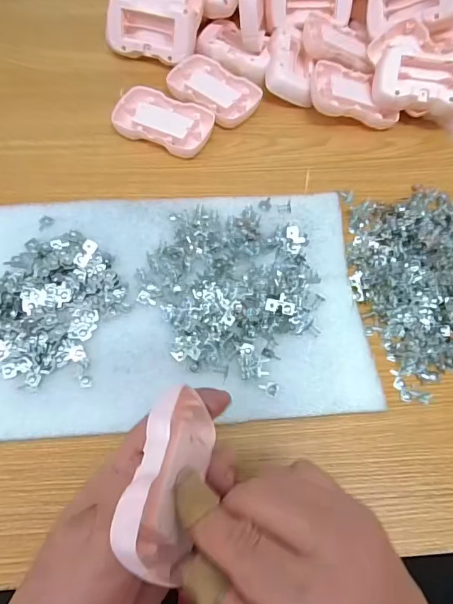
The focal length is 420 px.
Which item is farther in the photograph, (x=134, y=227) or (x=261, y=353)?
(x=134, y=227)

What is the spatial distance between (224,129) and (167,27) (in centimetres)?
11.5

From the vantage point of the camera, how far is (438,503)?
0.28 meters

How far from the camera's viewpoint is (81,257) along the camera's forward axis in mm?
324

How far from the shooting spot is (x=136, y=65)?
1.462 feet

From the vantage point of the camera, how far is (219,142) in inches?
15.80

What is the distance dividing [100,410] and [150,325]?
0.223ft

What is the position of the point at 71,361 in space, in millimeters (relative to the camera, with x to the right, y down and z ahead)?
(-109, 42, 297)

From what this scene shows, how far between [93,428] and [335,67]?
386 millimetres

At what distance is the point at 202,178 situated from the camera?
1.263ft

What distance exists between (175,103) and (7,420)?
31.0 centimetres

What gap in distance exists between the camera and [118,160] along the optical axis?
386 millimetres

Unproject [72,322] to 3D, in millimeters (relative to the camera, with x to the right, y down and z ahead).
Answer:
(-112, 15, 307)

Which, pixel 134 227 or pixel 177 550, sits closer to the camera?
pixel 177 550

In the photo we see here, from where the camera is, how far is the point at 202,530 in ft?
0.62

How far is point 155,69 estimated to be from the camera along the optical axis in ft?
1.45

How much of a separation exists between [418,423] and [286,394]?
0.317 feet

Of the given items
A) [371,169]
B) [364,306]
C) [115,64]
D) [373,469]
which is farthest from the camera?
[115,64]

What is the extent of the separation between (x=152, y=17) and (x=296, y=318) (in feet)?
1.08

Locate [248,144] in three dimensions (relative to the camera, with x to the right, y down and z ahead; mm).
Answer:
(21, -150, 403)

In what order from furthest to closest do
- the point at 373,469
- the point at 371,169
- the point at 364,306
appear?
1. the point at 371,169
2. the point at 364,306
3. the point at 373,469

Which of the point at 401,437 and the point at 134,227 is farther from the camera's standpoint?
the point at 134,227

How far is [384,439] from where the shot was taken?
0.29m
